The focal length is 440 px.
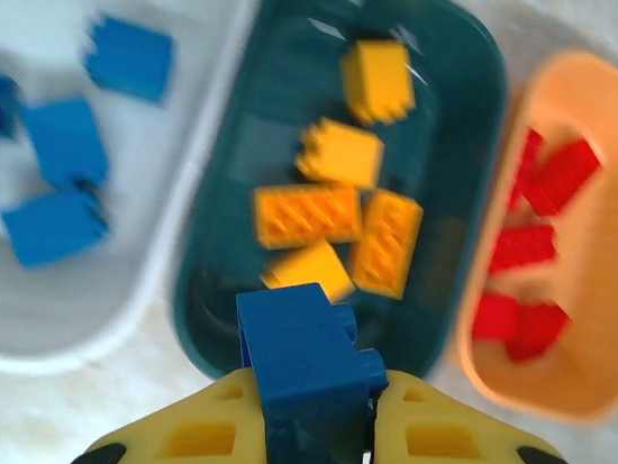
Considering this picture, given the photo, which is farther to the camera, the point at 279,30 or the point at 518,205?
the point at 518,205

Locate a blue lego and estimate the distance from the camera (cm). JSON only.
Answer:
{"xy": [303, 352], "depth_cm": 8.8}

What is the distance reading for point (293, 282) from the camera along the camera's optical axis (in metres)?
0.265

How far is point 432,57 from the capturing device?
29.9 centimetres

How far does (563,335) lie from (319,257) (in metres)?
0.239

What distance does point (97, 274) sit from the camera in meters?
0.260

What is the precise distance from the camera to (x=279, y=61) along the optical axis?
291 millimetres

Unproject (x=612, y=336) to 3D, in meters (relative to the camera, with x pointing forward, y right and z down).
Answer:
(0.329, 0.232, 0.080)

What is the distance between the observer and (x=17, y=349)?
19.7 cm

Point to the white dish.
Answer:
(101,324)

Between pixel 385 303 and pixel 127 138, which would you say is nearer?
pixel 127 138

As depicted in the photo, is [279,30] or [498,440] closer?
[498,440]

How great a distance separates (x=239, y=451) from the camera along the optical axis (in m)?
0.062

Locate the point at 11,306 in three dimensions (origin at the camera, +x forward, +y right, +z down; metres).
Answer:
(0.248, -0.166, 0.042)

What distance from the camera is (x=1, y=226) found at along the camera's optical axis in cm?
24.4

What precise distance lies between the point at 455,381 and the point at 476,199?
0.506ft

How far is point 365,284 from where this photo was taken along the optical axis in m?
0.290

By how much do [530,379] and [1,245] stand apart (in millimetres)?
380

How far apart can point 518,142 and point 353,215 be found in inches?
4.49
